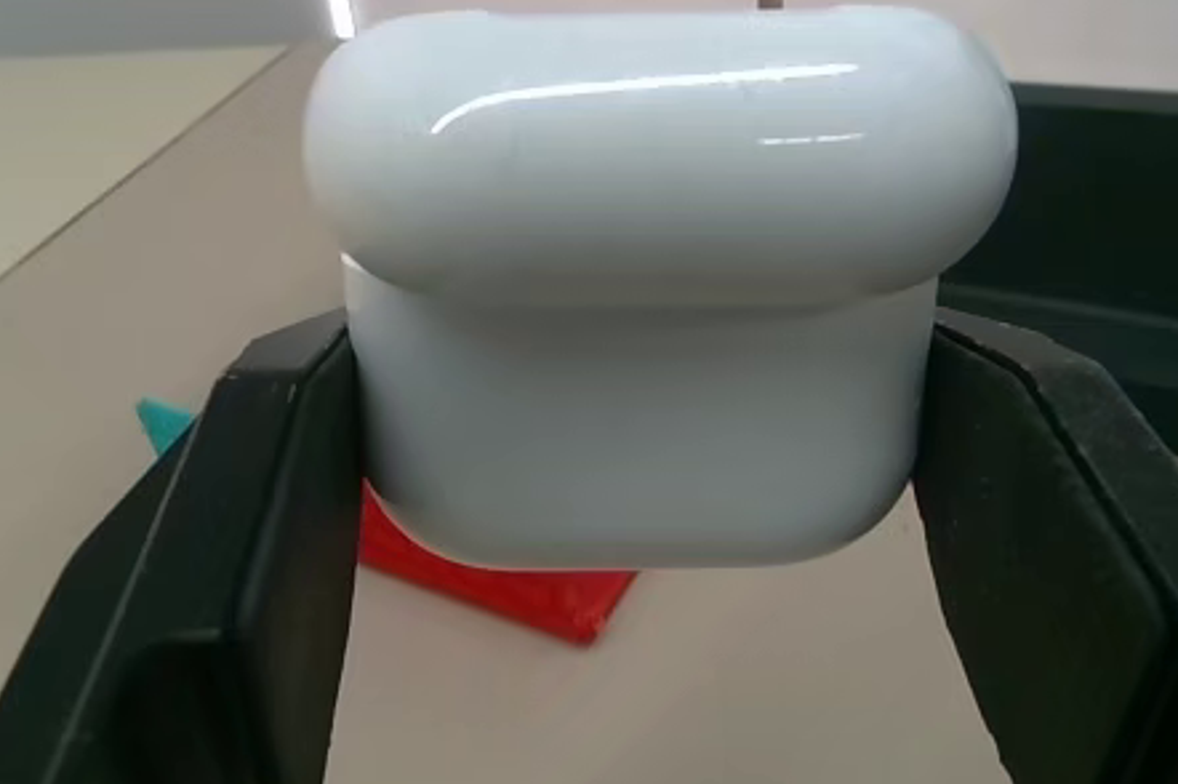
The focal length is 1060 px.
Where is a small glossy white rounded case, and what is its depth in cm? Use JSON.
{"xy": [646, 244], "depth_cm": 7.4}
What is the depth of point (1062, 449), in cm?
7.1
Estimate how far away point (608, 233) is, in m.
0.074
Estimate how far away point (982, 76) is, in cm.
7.4
